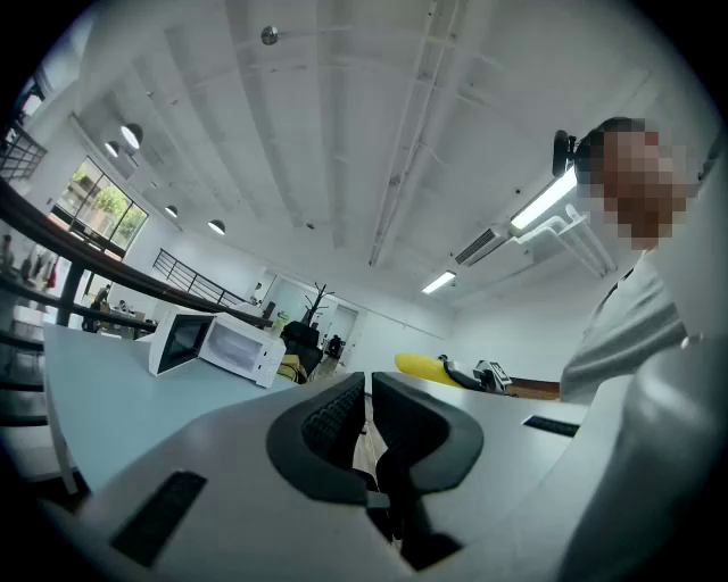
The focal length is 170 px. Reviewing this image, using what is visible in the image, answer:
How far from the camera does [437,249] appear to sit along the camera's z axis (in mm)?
3321

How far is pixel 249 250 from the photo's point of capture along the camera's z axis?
4.715 meters

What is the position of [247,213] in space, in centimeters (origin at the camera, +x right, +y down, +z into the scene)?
(-385.9, -252.8, 470.1)

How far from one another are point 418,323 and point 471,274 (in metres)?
2.029

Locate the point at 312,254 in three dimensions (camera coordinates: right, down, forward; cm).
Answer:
(-158.1, -107.6, 491.7)

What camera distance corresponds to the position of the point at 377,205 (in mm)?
3035

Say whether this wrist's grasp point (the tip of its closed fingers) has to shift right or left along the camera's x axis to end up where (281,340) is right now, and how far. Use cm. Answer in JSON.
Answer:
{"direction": "left", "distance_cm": 52.8}

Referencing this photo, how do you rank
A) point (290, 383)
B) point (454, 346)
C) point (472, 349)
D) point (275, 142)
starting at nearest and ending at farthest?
point (290, 383) → point (275, 142) → point (472, 349) → point (454, 346)

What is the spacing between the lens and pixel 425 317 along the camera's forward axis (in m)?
4.658

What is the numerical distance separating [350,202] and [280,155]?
1699mm

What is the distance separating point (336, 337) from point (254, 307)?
7.778 feet

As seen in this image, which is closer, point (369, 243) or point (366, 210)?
point (366, 210)

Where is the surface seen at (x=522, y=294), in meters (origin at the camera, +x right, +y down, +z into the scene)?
(3.018, 0.092, 2.629)

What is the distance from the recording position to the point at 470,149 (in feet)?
4.826

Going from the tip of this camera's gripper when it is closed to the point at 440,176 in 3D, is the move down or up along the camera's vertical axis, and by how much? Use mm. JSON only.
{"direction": "up", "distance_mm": 1593}

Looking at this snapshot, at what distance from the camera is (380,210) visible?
2.841 m

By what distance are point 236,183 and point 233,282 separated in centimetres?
279.1

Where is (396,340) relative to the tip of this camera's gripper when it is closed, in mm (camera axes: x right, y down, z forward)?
(825, 1309, 4392)

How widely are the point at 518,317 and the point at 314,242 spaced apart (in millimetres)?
5369

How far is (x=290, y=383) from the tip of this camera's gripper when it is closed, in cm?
119.5

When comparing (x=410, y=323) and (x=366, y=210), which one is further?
(x=410, y=323)

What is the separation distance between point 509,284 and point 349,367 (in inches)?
162.81

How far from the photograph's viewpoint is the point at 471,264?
7.852 feet

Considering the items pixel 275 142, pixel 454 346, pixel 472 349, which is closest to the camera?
pixel 275 142

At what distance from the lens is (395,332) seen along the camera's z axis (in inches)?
179.26

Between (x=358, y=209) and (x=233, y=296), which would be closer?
(x=358, y=209)

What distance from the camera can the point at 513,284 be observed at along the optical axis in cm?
271.9
